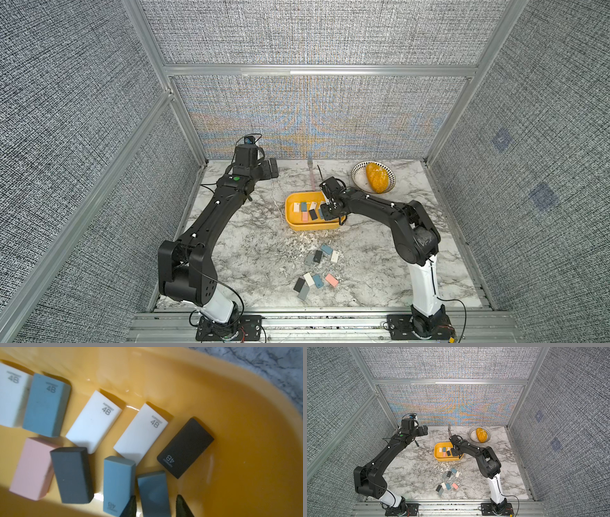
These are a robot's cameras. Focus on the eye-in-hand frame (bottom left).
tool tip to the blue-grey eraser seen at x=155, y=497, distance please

around 0.2 in

